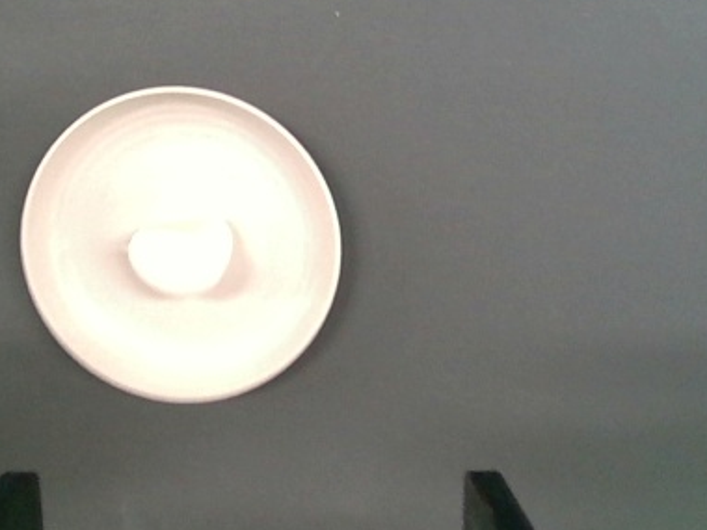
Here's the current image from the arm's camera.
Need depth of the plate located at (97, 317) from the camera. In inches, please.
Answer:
18.1 in
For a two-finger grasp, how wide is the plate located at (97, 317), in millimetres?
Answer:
196 mm
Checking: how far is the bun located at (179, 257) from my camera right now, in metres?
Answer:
0.423 m
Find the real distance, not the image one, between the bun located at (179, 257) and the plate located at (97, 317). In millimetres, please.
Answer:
79 mm
